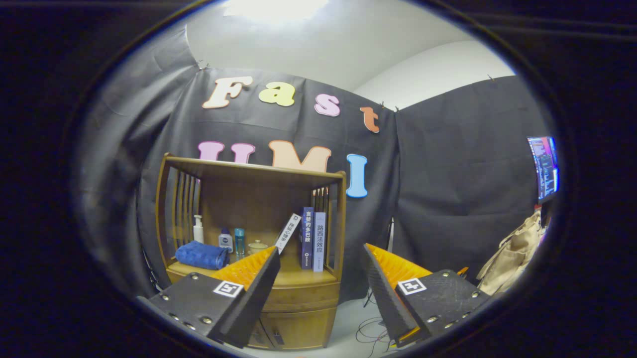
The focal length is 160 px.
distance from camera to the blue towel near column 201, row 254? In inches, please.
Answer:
14.9 inches or so.
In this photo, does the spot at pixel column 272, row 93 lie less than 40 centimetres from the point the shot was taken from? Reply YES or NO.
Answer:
NO
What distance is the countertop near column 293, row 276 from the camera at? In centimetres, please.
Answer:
44.9 centimetres.
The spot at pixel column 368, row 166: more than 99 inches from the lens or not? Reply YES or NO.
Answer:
NO
